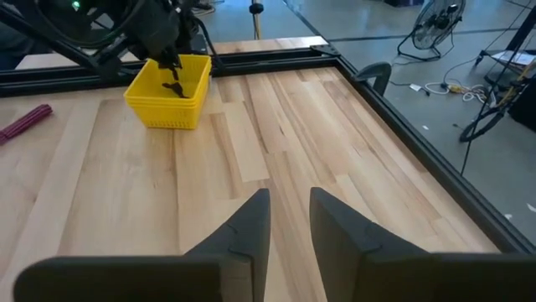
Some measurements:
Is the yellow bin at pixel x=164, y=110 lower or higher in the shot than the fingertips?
higher

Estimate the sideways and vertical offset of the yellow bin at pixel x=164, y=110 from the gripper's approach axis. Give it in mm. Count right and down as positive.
[-175, 34]

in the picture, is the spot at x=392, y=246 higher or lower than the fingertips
lower

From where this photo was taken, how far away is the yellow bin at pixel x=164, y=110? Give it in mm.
437

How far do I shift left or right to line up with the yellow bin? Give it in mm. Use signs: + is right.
-175

